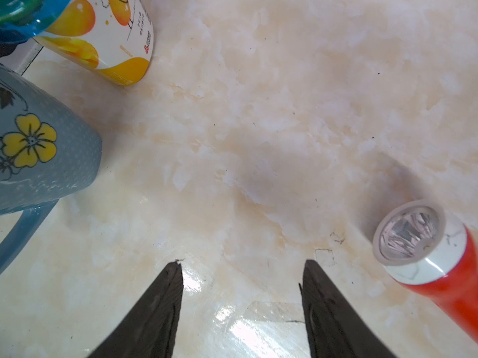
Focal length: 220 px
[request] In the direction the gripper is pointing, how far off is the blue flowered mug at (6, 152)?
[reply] That'd be 2.5cm.
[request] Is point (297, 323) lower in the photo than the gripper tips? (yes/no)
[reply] Yes.
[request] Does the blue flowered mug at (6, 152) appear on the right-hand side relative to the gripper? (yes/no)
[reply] No.
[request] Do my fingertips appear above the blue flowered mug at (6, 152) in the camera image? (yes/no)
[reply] No.
